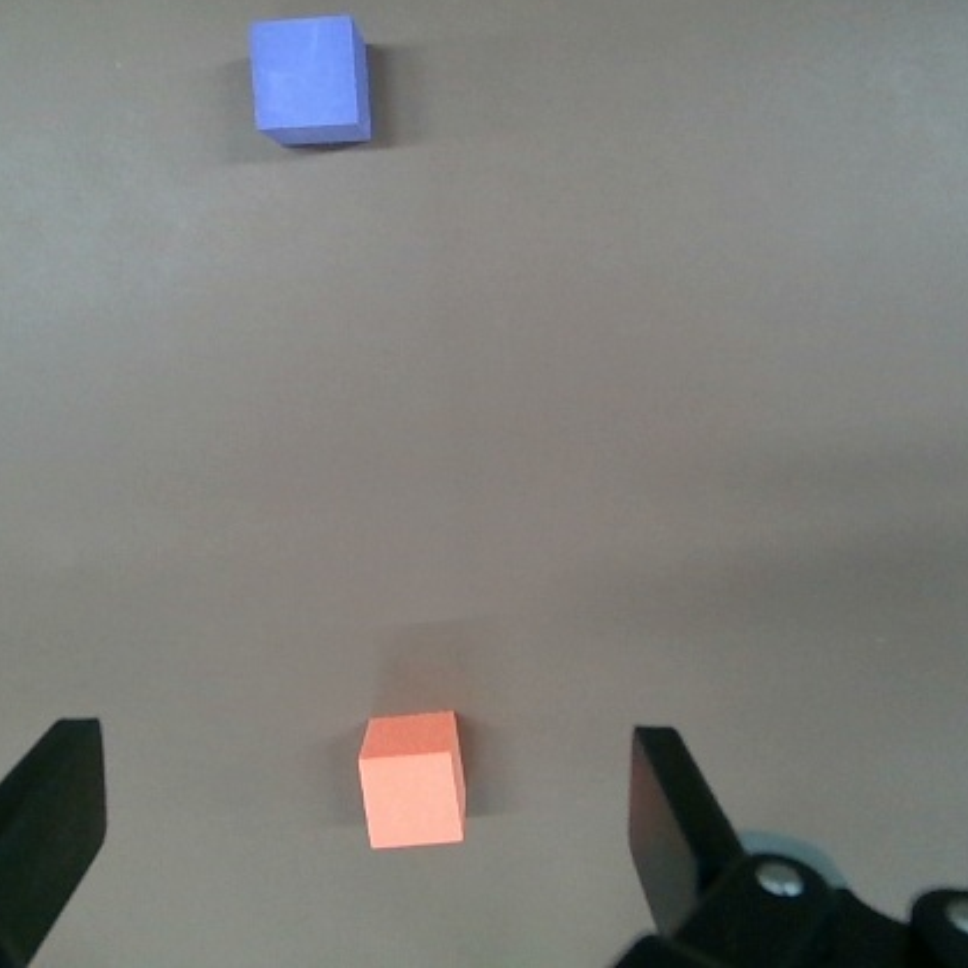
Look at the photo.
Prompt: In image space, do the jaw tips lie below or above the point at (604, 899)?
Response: In the picture, the jaw tips are above the point at (604, 899).

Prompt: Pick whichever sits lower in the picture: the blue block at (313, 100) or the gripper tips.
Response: In the picture, the gripper tips appear lower than the blue block at (313, 100).

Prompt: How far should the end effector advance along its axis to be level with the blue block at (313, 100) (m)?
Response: I'd say 0.375 metres.

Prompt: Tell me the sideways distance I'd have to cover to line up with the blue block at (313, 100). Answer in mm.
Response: 55 millimetres to the left, approximately.

